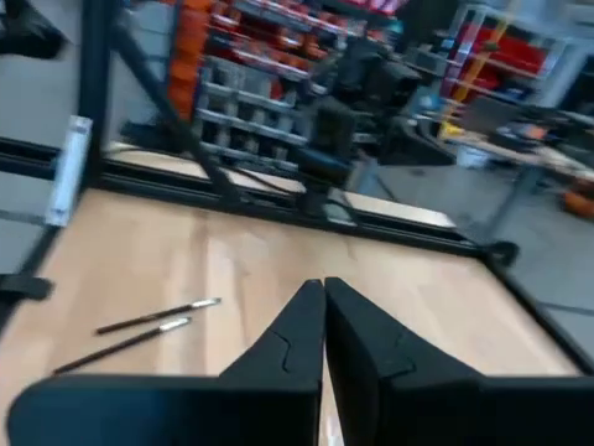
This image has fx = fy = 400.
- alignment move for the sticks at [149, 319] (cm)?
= 15.1 left, 19.0 down
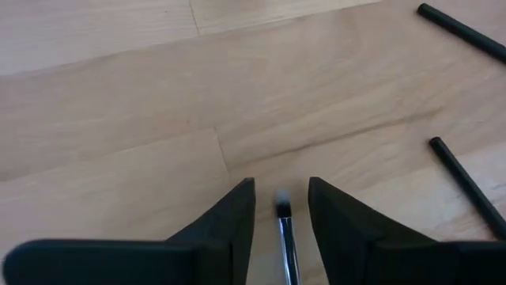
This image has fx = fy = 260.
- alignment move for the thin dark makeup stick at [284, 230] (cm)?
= 0.2 right, 1.4 down
